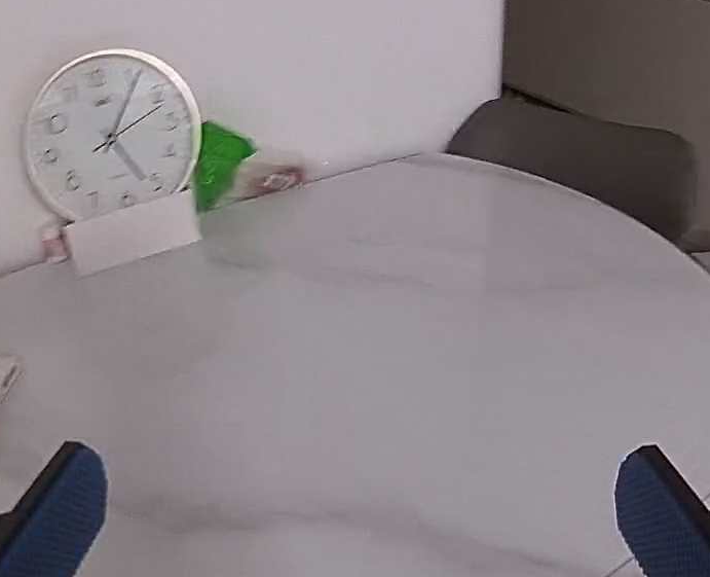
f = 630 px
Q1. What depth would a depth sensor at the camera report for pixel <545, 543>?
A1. 49.7 cm or so.

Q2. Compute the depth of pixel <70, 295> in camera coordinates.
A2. Looks like 81.5 cm.

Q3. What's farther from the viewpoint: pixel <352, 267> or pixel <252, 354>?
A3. Pixel <352, 267> is the farther one.

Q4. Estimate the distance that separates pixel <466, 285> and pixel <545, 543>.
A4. Just about 38.4 cm.

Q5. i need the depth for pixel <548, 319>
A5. The depth is 74.6 cm.

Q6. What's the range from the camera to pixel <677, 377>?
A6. 64.9 cm.

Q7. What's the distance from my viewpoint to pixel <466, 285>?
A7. Roughly 80.9 cm from the viewpoint.

